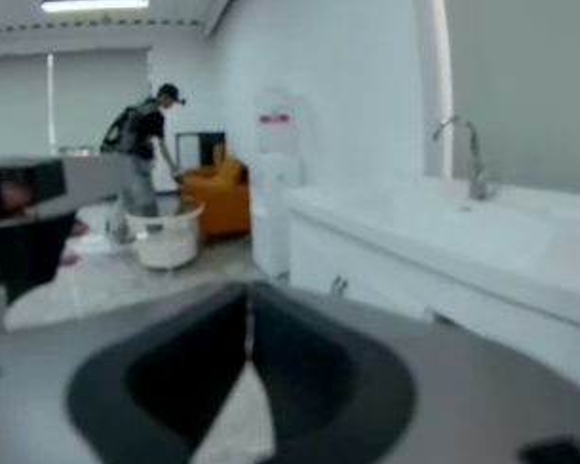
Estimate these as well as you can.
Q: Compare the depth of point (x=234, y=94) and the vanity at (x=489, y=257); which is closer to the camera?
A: vanity at (x=489, y=257)
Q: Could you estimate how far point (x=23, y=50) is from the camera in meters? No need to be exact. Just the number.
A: 2.6
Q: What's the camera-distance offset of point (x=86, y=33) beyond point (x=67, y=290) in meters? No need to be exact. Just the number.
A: 1.2
